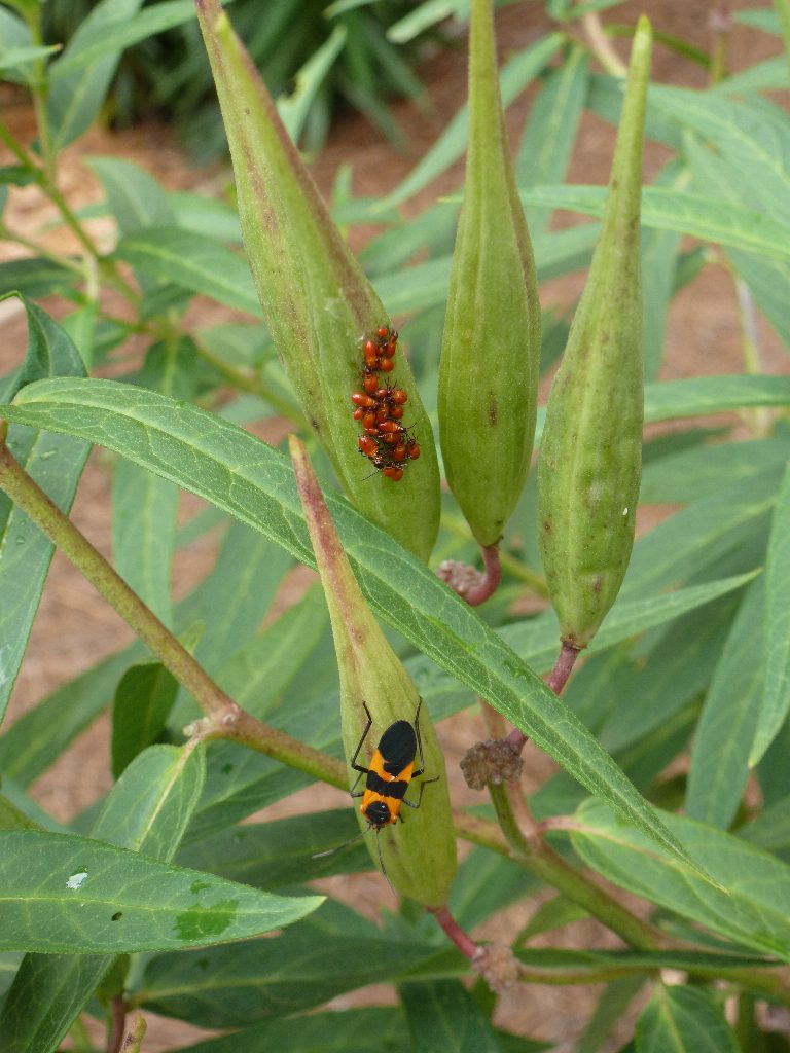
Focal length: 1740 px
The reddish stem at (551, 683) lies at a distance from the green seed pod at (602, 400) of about 42 millimetres.
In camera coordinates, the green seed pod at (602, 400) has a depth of 234 millimetres.
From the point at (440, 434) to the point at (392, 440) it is 10 millimetres.
